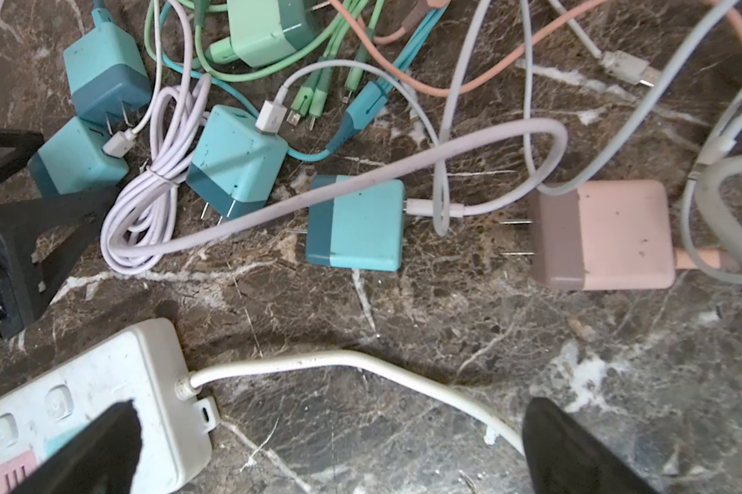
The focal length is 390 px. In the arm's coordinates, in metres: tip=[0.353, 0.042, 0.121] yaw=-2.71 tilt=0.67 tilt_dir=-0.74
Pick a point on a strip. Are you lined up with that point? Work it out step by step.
Strip: at (14, 456)
Where the gripper would land, going straight down: (391, 334)
Error right in the image ≈ -0.205 m
Error up in the image ≈ -0.065 m
Image right, in the arm's axes = (cos(yaw), sin(yaw)) = (cos(-2.71), sin(-2.71)) = (-0.908, -0.418)
Image up, in the arm's axes = (-sin(yaw), cos(yaw)) = (0.418, -0.908)
Move = error right · image right + error up · image up = -0.205 · (-0.908, -0.418) + (-0.065) · (0.418, -0.908) = (0.159, 0.145) m
New position = tip + move = (0.353, 0.042) + (0.159, 0.145) = (0.512, 0.187) m
Distance to move = √(0.159² + 0.145²) = 0.215 m
Lined up (within 0.02 m)? 0.215 ≥ 0.02, so no
